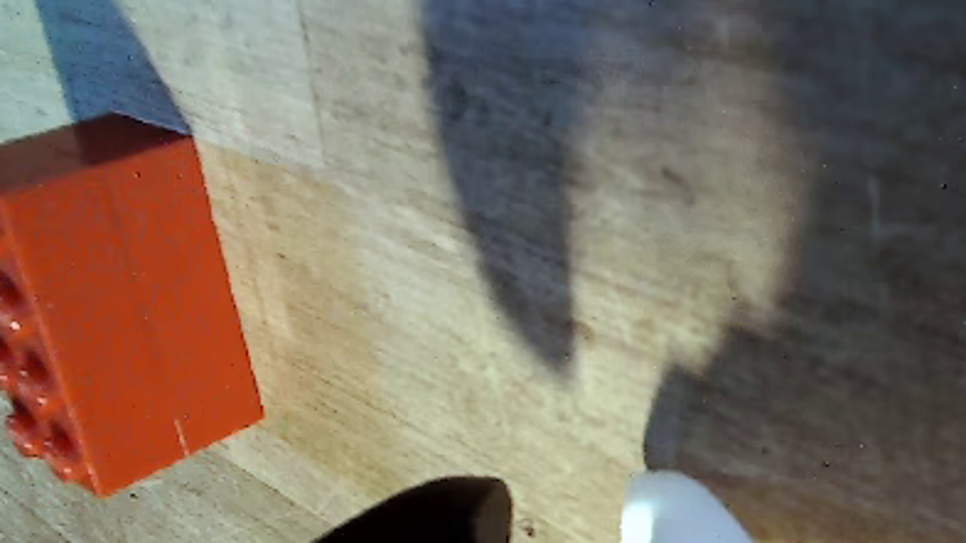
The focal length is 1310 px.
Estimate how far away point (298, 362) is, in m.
0.16
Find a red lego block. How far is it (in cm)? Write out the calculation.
Pixel: (79, 227)
Edges: (47, 134), (143, 475)
Size in pixels = sqrt((143 - 47)^2 + (475 - 134)^2) = 354 px
Actual size ≈ 4.2 cm
Depth = focal length * actual size / size in pixels = 1310 * 4.2 / 354 = 15.5 cm
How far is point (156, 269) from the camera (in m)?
0.15
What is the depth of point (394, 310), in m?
0.14
